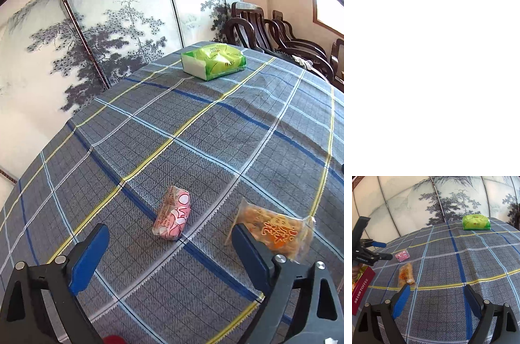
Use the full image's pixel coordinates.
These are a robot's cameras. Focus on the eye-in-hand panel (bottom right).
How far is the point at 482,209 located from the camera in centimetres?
56.5

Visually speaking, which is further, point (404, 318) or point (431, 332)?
point (404, 318)

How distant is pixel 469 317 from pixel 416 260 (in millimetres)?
220

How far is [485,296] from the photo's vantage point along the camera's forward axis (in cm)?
10.9

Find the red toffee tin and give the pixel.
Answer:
(361, 288)

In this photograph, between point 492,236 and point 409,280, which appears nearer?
point 409,280

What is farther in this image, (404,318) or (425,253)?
(425,253)

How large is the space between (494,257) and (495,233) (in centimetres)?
17.9

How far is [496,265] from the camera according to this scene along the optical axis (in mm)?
148

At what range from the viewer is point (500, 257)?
0.16 metres

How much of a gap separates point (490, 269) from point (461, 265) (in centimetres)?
7.2

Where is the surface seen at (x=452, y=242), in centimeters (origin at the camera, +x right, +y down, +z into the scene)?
(6.1, -6.4, 27.9)

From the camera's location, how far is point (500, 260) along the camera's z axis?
0.15 meters

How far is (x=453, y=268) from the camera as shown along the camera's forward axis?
18.5cm

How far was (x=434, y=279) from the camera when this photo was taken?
0.577 feet

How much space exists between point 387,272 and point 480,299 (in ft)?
1.00

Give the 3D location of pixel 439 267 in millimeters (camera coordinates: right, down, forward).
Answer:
(9, 18, 202)

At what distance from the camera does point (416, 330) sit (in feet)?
0.31

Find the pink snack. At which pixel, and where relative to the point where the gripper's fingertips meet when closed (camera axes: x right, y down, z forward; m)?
(403, 255), offset (-0.121, -0.060, 0.142)
